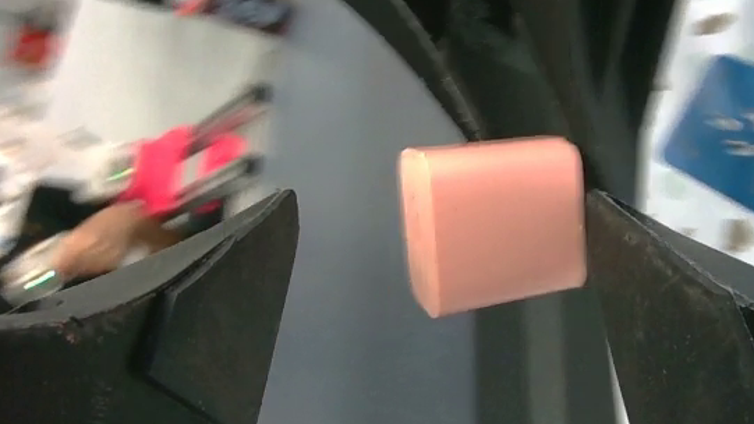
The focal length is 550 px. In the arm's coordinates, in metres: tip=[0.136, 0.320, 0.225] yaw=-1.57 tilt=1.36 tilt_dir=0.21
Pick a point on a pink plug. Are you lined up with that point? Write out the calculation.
Pink plug: pixel (492, 207)
Where the gripper would land, going straight down: (440, 204)
Offset right in the picture: about 0.018 m
Offset up in the picture: about -0.004 m
Picture right, in the arm's axes = (cos(yaw), sin(yaw)) = (cos(-1.57), sin(-1.57)) = (0.001, -1.000)
Picture up, in the arm's axes = (-sin(yaw), cos(yaw)) = (1.000, 0.001)
Move = offset right * picture right + offset up * picture up = 0.018 * (0.001, -1.000) + (-0.004) * (1.000, 0.001) = (-0.004, -0.018) m
New position = tip + move = (0.136, 0.320) + (-0.004, -0.018) = (0.132, 0.302) m
Distance to move = sqrt((-0.004)^2 + (-0.018)^2) = 0.018 m
Lined up (within 0.02 m)? 0.018 < 0.02, so yes
